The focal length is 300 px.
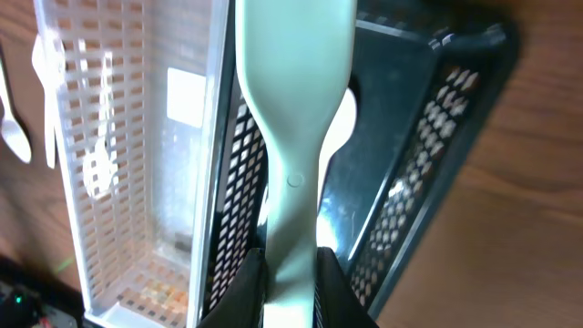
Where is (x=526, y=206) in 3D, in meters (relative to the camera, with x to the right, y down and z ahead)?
(0.178, 0.033, 0.219)

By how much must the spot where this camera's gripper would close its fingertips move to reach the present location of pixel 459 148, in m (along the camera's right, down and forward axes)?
(0.080, -0.041, 0.043)

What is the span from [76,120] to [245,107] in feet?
0.432

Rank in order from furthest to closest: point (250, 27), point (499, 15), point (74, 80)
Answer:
point (74, 80)
point (499, 15)
point (250, 27)

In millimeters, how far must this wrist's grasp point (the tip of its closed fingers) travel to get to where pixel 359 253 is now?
185

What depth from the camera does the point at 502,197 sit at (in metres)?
0.222

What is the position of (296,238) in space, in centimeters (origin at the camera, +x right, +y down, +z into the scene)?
(0.2, 1.9, 7.4)

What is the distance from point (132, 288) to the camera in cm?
32.6

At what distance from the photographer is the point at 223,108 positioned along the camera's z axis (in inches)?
6.43

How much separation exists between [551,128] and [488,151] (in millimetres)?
38

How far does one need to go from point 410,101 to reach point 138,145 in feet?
0.801

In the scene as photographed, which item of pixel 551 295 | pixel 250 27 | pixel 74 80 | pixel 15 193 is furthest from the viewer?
pixel 15 193

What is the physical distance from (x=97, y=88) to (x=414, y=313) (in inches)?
13.55

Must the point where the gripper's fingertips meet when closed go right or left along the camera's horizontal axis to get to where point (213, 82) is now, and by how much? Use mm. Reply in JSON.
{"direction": "left", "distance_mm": 39}

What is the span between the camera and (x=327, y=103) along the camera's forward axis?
68mm

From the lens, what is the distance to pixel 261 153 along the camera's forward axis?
0.800 feet

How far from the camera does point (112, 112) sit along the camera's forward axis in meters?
0.242

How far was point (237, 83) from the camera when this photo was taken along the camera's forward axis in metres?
0.164

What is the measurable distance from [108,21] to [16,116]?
0.244m

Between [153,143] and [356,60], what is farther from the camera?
[153,143]

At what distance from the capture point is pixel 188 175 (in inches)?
11.79

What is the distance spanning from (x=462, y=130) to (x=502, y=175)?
11.5cm

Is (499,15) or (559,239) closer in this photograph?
(499,15)

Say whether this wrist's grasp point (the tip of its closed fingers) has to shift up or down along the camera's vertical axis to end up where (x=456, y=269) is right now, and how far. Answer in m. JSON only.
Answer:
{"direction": "down", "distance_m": 0.058}

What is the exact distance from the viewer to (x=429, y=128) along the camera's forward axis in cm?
18.2

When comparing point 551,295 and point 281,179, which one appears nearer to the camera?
point 281,179

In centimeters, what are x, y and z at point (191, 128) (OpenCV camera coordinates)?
(-9.0, -3.2, 27.5)
